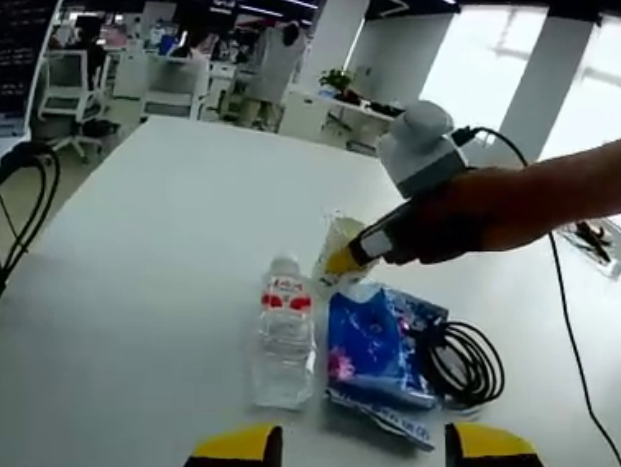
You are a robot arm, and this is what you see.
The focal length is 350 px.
distance from camera to the spot at <450, 309>: 46.2cm
camera-to-white table seen at <140, 311> distance: 31.2cm
the spot at <96, 124> distance to camera: 257.5cm
3D dist the white table seen at <140, 311> to the spot at <421, 92>: 509.4cm
distance the spot at <450, 309> to the spot at <257, 351>: 31.1cm
range the spot at <551, 375> to the spot at <557, 175>: 32.8cm
depth excess of the spot at <257, 351> over the spot at <557, 175>: 5.8cm
the spot at <421, 92> depth value: 459.4cm
